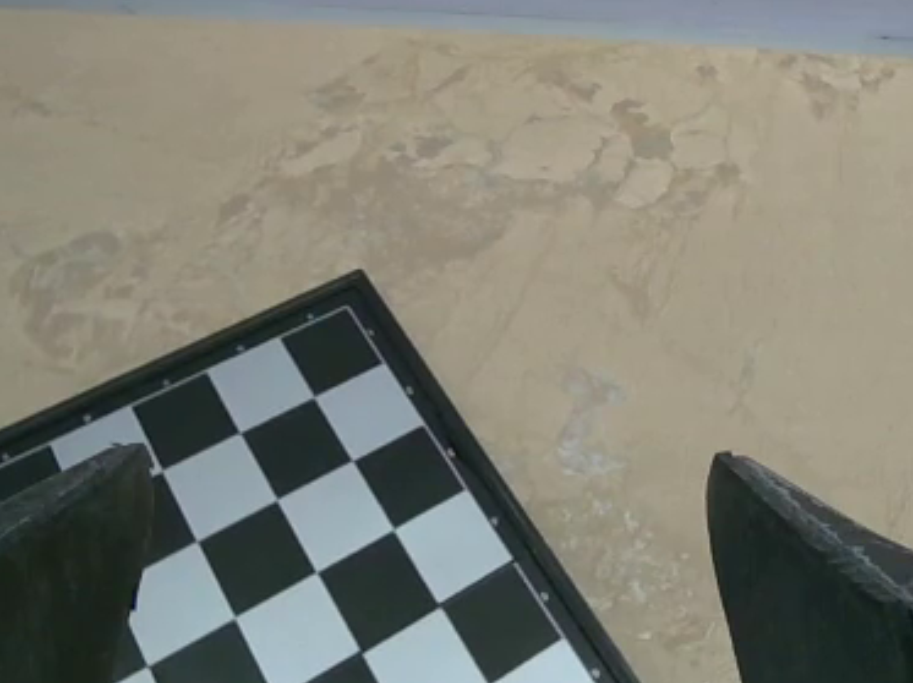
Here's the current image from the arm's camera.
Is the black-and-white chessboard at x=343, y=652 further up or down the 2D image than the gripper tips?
down

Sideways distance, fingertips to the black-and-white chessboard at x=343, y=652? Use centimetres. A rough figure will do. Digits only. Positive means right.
-4

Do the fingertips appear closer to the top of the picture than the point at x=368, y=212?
no

